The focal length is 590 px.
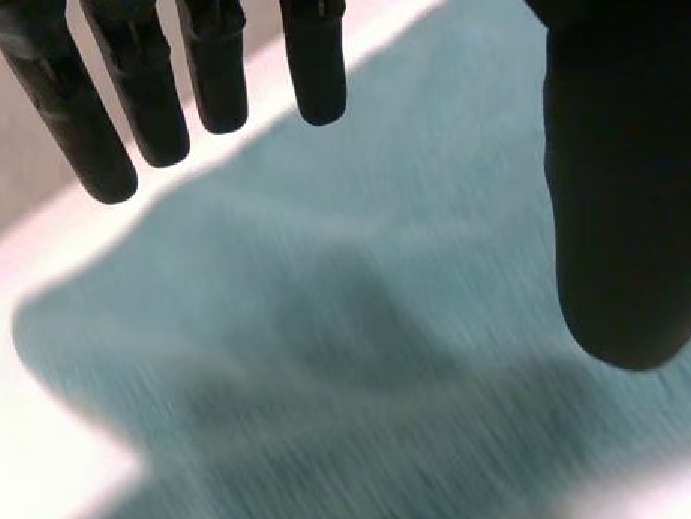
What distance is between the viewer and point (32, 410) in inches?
13.43

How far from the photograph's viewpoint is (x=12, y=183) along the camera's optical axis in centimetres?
63.9

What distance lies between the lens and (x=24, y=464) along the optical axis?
303 mm

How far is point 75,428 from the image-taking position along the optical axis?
0.306 m

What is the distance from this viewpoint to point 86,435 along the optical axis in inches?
11.71

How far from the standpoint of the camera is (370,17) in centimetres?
61.5

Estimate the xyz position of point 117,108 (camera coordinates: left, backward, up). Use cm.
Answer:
(25.7, -65.9, 16.9)

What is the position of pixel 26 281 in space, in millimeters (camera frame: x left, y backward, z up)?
(287, -514, -20)

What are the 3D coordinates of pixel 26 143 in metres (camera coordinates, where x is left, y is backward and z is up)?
(0.349, -0.631, 0.127)

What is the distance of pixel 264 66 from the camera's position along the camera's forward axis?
657 mm

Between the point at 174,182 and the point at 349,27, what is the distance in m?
0.261

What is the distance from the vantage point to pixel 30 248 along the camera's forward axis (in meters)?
0.577

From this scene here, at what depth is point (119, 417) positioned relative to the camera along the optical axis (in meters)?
0.297
